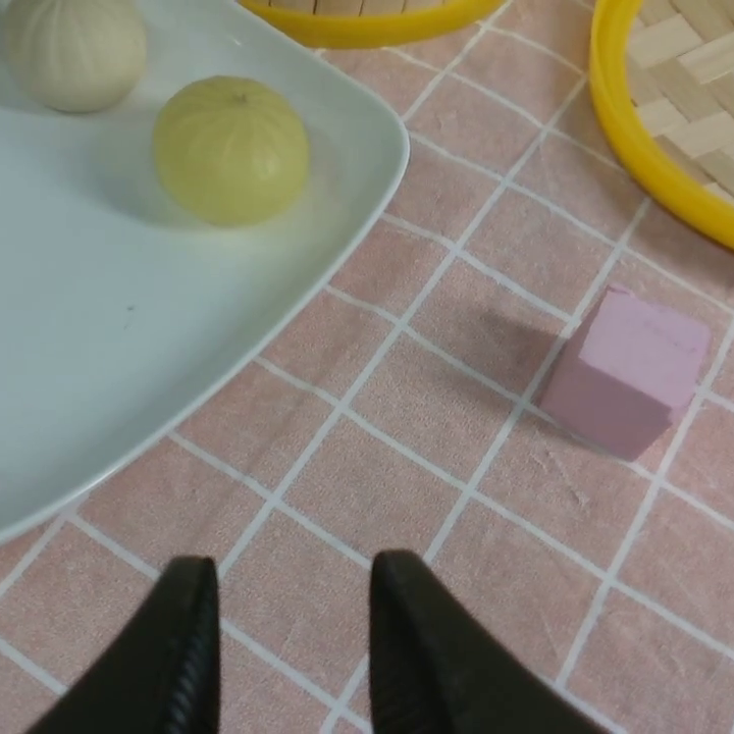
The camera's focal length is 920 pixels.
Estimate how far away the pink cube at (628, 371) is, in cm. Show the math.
True span ~ 4.7 cm
Endpoints: (593, 443), (661, 307)
Span in pixels = sqrt((661 - 593)**2 + (443 - 307)**2) = 152 px
Depth = focal length * true span / span in pixels = 920 * 4.7 / 152 = 28.4 cm
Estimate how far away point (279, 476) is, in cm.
28.6
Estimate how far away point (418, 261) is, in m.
0.332
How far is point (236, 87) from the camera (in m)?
0.307
